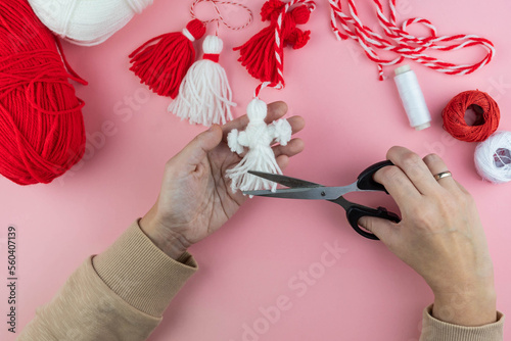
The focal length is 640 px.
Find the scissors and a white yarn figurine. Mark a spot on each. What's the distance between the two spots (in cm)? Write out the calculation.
Scissors: pixel (333, 195), depth ≈ 62.2 cm
White yarn figurine: pixel (257, 148), depth ≈ 60.6 cm
Gap across the image ≈ 8.7 cm
Depth gap = 62.2 - 60.6 = 1.6 cm
Distance = sqrt(gap across the image^2 + depth gap^2) = sqrt(8.7^2 + 1.6^2) = 8.8 cm
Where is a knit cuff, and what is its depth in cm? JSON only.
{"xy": [143, 272], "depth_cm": 63.0}
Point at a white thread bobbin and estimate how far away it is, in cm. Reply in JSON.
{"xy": [412, 98], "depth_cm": 65.8}
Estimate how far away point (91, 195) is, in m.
0.710
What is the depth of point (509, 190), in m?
0.675
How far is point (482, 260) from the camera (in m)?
0.609
